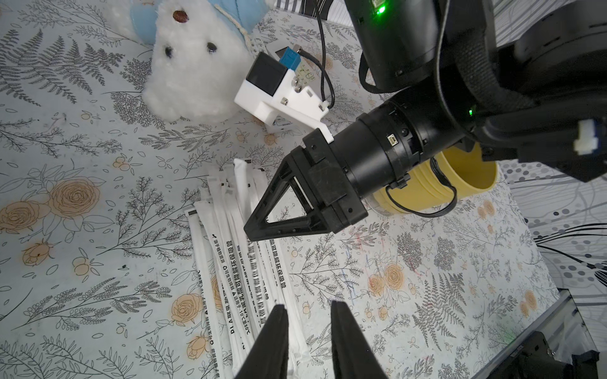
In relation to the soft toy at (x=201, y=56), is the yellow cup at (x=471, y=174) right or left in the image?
Right

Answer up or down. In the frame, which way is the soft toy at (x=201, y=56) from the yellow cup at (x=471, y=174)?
Up

